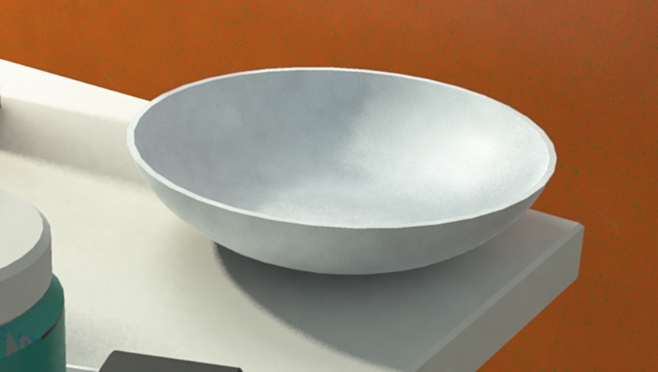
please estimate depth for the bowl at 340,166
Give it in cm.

69.5 cm from the camera.

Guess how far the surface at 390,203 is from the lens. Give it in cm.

Close to 66.7 cm.

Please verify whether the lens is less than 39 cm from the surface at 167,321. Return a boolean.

False

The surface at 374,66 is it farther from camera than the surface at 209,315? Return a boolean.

True

